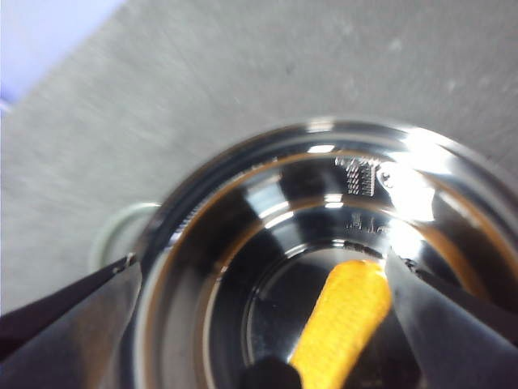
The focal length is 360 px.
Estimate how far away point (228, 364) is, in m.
0.255
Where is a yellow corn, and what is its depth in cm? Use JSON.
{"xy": [353, 303], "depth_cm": 21.9}
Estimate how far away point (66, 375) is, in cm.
8.9
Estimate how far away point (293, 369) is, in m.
0.132
